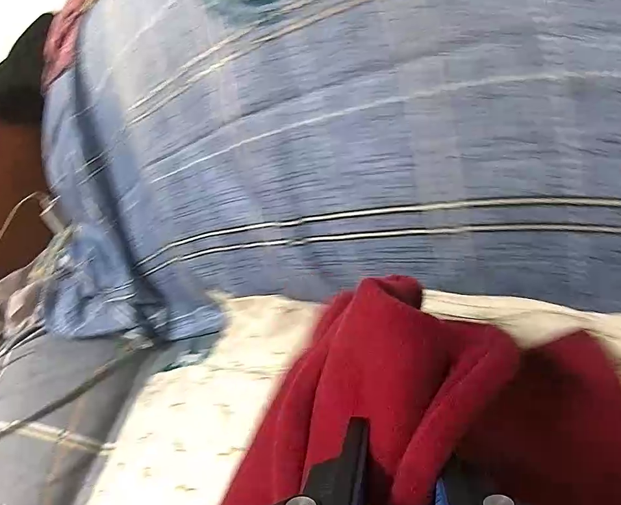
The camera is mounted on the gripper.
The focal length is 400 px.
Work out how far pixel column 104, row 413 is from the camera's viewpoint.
Roughly 44.0 cm.
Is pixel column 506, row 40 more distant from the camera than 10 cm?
yes
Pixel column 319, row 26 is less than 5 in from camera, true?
no
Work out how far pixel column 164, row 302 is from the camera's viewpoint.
Somewhere near 50.8 cm.
